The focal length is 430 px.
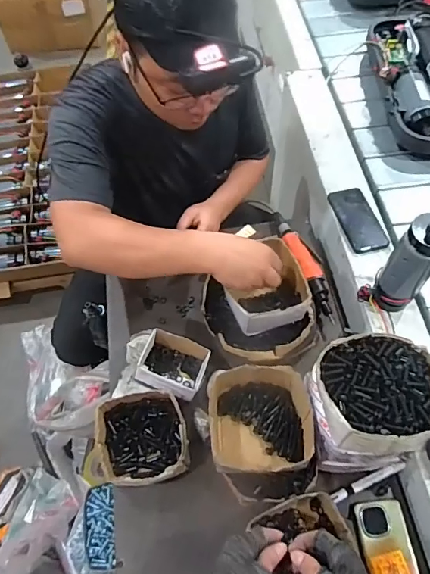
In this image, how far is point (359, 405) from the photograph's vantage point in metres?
0.561

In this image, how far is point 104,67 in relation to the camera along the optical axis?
850 mm

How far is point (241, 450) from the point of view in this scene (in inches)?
27.05

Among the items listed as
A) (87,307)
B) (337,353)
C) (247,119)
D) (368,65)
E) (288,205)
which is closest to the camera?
(337,353)

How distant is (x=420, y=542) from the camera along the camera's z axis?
70.3 centimetres

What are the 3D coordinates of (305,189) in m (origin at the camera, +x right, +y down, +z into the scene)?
(0.245, -0.264, 1.178)

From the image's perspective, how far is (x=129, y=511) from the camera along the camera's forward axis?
72.8 cm

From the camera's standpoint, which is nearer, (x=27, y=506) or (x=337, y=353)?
(x=337, y=353)

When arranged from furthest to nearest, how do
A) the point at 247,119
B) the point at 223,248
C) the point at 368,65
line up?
the point at 368,65 → the point at 247,119 → the point at 223,248

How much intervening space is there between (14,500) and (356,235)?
119.4 cm

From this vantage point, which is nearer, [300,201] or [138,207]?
[138,207]

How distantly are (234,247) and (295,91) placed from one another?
650mm

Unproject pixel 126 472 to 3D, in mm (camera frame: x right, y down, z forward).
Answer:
(-153, 321, 754)

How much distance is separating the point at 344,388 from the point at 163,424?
0.353m

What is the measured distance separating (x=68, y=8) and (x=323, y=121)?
1.884 m

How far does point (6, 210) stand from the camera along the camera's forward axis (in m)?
1.647

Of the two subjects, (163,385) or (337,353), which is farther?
(163,385)

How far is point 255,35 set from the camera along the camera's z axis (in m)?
1.782

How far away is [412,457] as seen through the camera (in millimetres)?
708

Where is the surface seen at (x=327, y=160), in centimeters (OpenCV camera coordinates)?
(26.4, -29.6, 102.1)

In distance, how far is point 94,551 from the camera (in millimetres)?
951

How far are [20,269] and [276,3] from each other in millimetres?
1243

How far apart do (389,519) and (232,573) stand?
1.065ft
